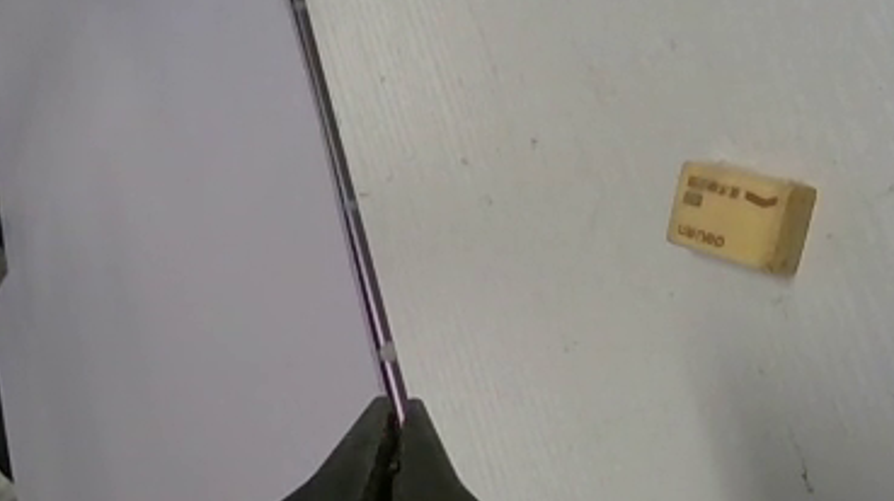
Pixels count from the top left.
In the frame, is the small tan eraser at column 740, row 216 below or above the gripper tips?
Above.
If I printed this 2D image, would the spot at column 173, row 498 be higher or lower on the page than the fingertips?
Lower.
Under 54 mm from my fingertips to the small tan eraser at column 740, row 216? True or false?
False.
